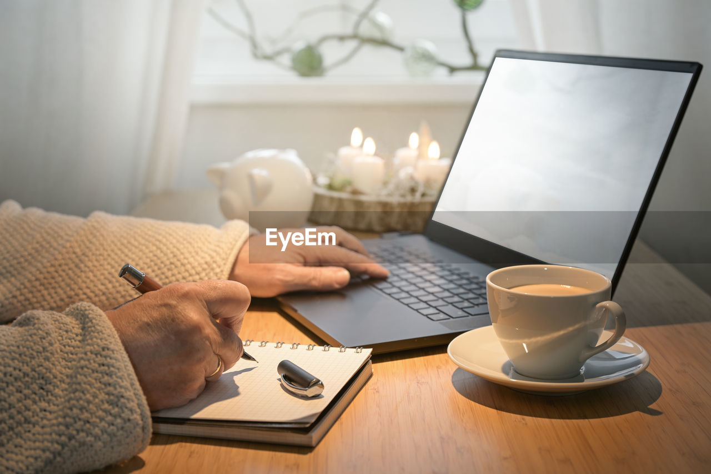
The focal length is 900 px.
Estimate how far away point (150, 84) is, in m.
1.442
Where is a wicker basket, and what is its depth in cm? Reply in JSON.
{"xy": [370, 212], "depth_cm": 120.8}
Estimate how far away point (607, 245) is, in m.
0.803
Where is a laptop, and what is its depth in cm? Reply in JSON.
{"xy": [517, 195], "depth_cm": 94.5}
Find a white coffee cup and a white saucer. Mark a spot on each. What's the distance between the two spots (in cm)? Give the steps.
White coffee cup: pixel (551, 317), depth ~ 63.5 cm
White saucer: pixel (502, 373), depth ~ 67.6 cm
Difference across the image ~ 5.4 cm
Depth difference = 67.6 - 63.5 = 4.1 cm
Distance = sqrt(difference across the image**2 + depth difference**2) = sqrt(5.4**2 + 4.1**2) = 6.8 cm
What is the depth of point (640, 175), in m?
0.802
